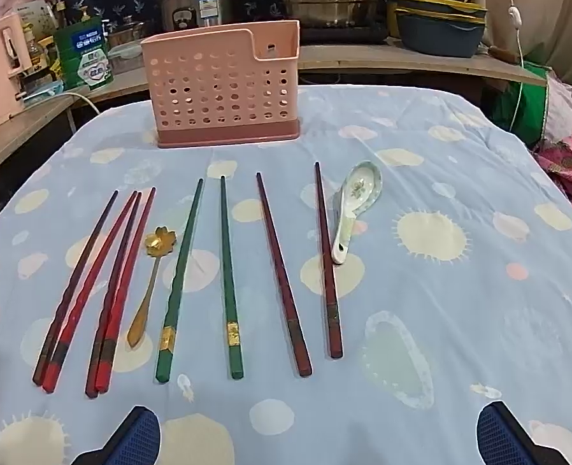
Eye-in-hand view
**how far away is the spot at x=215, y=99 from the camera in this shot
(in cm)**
46.0 cm

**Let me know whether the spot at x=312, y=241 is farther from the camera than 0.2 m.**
Yes

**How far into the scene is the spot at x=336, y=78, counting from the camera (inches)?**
33.6 in

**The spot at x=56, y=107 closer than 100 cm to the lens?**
Yes

